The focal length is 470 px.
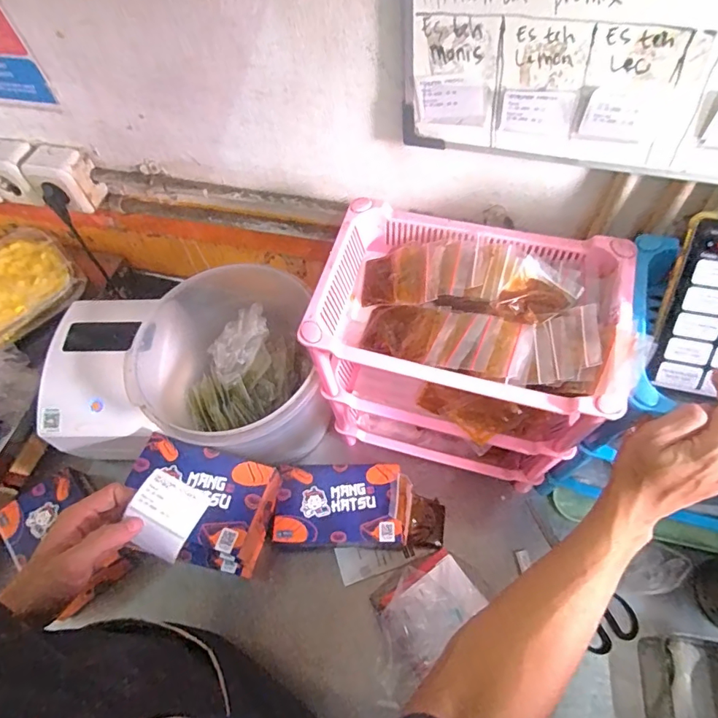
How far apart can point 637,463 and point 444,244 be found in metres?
0.288

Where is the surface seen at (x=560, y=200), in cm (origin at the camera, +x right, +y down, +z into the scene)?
(23.2, -18.3, 54.1)

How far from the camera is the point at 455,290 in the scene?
49.5 centimetres

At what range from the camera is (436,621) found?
1.777ft

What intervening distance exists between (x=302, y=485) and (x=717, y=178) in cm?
59.6

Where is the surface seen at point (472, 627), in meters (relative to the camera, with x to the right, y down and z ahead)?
(0.094, 0.222, 0.389)

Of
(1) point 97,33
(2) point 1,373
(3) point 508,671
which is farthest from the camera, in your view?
(2) point 1,373

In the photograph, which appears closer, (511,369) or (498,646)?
(498,646)

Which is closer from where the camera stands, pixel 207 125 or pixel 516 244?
pixel 516 244

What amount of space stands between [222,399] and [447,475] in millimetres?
372

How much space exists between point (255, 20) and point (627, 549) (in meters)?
0.600

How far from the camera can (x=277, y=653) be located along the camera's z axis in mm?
627

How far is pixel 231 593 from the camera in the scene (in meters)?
0.672

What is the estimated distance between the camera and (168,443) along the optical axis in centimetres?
62.5

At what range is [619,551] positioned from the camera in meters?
0.393

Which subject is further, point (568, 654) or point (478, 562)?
point (478, 562)

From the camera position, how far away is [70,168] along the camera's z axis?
2.202 ft

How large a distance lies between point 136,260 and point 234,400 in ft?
1.218

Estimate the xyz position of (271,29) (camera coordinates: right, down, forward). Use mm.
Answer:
(-87, -325, 463)

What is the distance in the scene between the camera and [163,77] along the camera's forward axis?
54.0 centimetres

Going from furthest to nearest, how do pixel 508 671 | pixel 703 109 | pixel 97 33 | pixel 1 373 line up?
pixel 1 373, pixel 97 33, pixel 703 109, pixel 508 671

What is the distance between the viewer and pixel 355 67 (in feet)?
1.551

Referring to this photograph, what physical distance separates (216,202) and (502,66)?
0.430 metres
